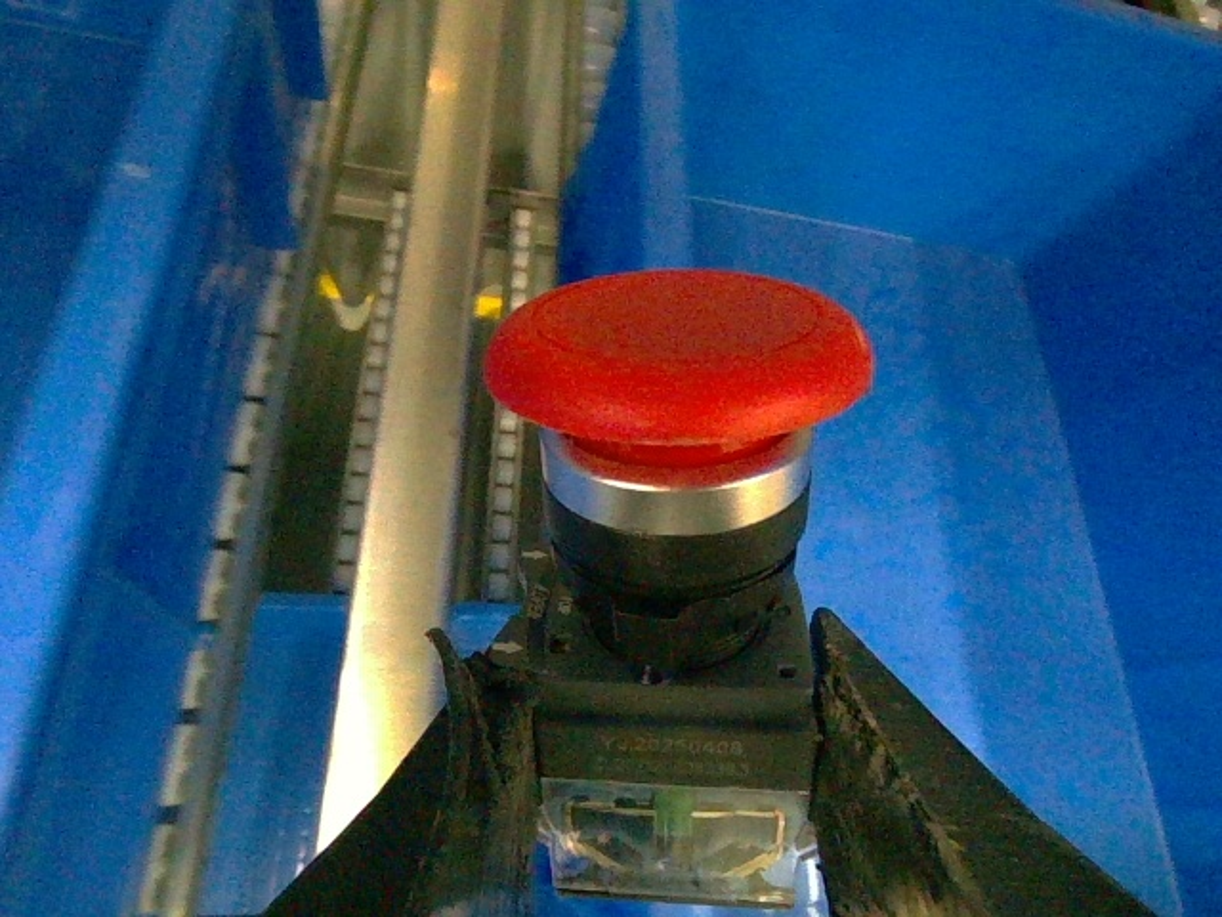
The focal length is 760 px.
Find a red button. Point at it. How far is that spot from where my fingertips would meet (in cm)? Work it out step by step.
Where the fingertips would meet: pixel (671, 639), depth ≈ 10.0 cm
Red button: pixel (663, 367), depth ≈ 6.9 cm
Forward = object depth - fingertip depth = 6.9 - 10.0 = -3.1 cm
Right of the fingertips ≈ -0.3 cm
Down from the fingertips ≈ -3.2 cm
Total distance = √(forward² + right² + down²) = √((-3.1)² + (-0.3)² + (-3.2)²) = 4.5 cm
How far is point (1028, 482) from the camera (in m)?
0.428
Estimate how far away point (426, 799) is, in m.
0.068
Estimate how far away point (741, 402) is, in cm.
6.7
